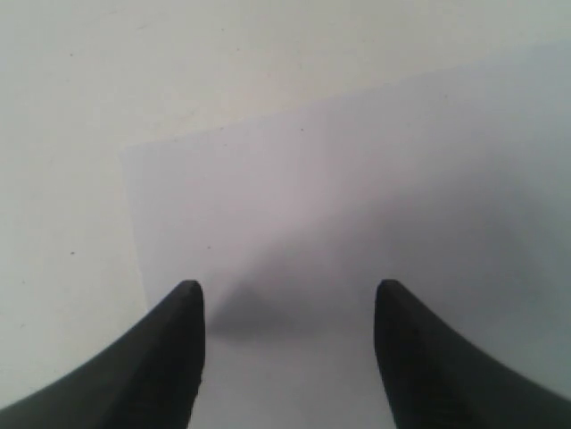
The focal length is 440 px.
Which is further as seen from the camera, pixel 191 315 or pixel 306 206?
pixel 306 206

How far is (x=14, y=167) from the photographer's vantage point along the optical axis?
0.14 meters

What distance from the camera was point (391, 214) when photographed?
0.459 feet

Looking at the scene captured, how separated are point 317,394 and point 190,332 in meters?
0.05

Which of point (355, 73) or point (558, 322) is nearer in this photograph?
point (558, 322)

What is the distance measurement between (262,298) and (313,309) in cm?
1.6

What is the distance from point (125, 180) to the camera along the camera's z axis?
0.468 feet

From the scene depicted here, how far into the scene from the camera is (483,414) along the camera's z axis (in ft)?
0.20

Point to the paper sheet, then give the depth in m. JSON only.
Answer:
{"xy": [376, 180], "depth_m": 0.143}

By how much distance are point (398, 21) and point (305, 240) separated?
8.8 centimetres

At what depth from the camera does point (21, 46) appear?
157mm

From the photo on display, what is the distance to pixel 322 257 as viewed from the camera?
136 millimetres

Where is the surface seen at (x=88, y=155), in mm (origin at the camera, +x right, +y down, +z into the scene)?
(-64, -13, 145)

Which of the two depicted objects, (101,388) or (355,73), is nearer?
(101,388)

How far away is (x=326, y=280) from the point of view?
0.13m

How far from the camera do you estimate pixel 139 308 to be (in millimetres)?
131

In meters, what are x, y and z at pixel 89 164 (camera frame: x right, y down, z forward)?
(-0.063, -0.010, 0.144)

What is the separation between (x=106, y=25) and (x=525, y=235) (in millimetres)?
159
